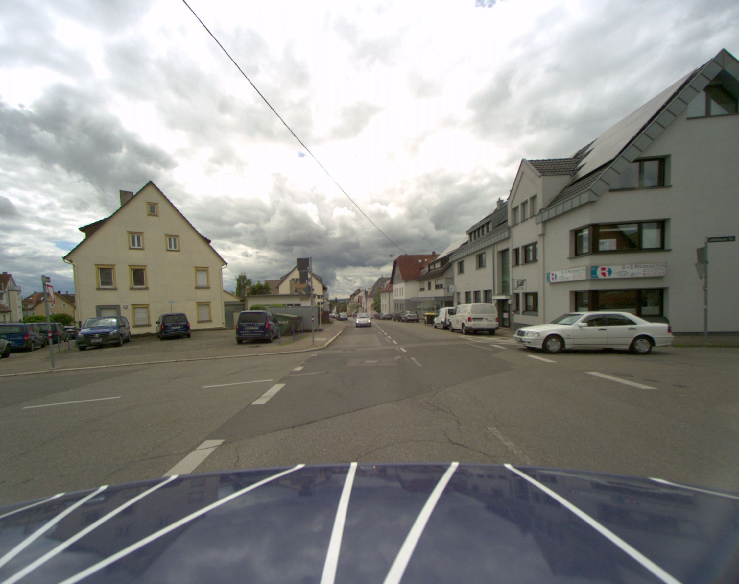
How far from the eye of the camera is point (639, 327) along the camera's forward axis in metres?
10.1

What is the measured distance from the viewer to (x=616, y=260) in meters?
14.1

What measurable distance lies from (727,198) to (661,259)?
347 cm

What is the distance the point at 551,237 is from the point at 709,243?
5.83 meters

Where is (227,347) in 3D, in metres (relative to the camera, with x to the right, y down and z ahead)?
(-7.34, 2.86, 14.87)

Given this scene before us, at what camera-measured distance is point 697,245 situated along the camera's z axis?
1385 cm

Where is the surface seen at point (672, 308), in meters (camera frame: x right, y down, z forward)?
(13.30, 0.80, 13.88)

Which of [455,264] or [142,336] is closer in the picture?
[142,336]

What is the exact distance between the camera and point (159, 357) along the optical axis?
38.8 ft

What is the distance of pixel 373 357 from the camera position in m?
10.0

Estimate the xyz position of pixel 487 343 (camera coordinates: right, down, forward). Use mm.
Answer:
(5083, 2291, 13166)

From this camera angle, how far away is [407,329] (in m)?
23.5

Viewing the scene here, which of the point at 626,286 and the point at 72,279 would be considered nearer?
the point at 626,286

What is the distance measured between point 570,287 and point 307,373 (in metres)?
14.1

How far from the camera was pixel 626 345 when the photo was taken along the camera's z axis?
1006 cm

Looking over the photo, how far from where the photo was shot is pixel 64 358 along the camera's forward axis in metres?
13.4

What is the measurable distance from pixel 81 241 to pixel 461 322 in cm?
2709

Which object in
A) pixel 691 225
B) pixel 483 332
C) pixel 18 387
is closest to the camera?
pixel 18 387

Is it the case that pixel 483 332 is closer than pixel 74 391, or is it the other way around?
pixel 74 391

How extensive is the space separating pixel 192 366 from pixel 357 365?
237 inches

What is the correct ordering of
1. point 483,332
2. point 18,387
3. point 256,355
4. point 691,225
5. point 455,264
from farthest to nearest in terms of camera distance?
point 455,264, point 483,332, point 691,225, point 256,355, point 18,387

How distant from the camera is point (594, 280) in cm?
1417

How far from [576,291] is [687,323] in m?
4.27
